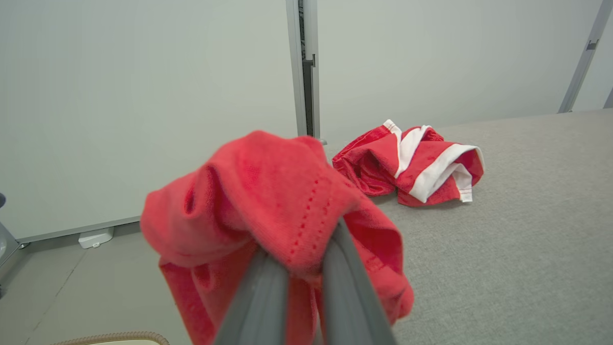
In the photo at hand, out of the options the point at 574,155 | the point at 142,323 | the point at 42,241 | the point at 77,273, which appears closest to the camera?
the point at 574,155

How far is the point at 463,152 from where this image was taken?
0.28 metres

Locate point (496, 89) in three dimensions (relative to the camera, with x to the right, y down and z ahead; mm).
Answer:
(682, -298, 868)

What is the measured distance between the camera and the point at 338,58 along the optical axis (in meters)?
0.70

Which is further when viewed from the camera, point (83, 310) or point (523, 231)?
point (83, 310)

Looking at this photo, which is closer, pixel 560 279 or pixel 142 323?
pixel 560 279

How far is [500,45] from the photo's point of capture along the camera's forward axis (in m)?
0.78

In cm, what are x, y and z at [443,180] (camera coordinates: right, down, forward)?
(16.1, 1.0, 28.8)

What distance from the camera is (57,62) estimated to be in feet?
1.82

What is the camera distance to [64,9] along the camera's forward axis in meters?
0.51

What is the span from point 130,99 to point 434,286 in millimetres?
759

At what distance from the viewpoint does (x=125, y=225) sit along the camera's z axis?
2.903 ft

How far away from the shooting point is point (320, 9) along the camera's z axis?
62.7 centimetres

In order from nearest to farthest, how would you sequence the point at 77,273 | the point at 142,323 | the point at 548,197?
1. the point at 548,197
2. the point at 142,323
3. the point at 77,273

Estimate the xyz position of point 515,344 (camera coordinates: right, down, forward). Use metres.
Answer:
(0.164, 0.135, 0.182)

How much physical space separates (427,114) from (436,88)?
8.8cm

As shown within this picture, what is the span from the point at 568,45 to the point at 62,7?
1521 millimetres

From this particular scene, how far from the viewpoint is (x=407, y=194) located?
312 mm

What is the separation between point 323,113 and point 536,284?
0.65 metres

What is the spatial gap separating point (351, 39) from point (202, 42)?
0.39 m

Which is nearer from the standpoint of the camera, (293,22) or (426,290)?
(426,290)

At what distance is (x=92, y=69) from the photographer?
0.58 meters

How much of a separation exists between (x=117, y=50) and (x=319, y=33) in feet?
1.62
